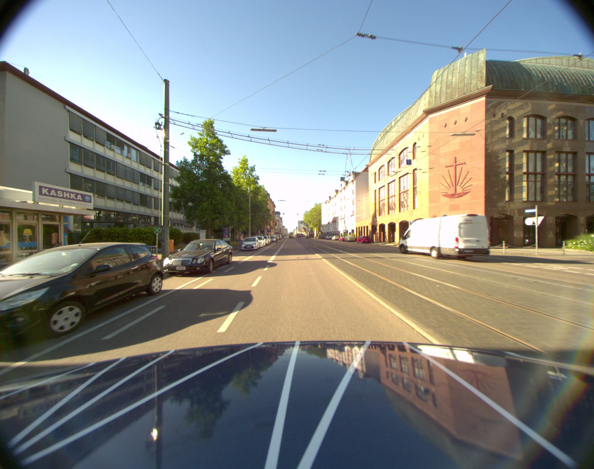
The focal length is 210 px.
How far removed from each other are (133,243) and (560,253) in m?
35.4

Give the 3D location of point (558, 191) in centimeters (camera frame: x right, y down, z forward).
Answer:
(2820, -490, 2257)

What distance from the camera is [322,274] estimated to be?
844 cm

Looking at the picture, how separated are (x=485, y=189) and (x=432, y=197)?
4.67 m

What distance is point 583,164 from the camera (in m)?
22.5

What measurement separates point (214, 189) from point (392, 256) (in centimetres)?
1887

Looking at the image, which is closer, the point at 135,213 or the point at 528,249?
the point at 528,249

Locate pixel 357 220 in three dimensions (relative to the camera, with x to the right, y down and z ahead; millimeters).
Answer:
(15242, -4123, 53610)

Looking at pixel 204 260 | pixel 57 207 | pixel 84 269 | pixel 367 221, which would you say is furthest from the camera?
pixel 367 221

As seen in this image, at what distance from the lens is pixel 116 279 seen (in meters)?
4.55

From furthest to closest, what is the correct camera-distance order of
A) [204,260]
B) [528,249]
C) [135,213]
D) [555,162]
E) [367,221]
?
[367,221] → [135,213] → [555,162] → [528,249] → [204,260]

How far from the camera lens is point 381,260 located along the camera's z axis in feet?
39.8

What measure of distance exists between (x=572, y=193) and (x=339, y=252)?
2749cm

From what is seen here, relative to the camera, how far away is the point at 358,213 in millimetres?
53613

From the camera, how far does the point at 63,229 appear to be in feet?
42.6

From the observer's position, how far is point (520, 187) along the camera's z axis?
2192cm

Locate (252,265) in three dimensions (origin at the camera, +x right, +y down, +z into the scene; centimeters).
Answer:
(-259, 163, 1175)

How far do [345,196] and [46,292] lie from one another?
6364 cm

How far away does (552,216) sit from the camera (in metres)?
22.3

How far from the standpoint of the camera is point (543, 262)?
12.7 metres

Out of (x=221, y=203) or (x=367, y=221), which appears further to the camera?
(x=367, y=221)

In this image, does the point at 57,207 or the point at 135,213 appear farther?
the point at 135,213

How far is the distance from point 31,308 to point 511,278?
40.1 feet
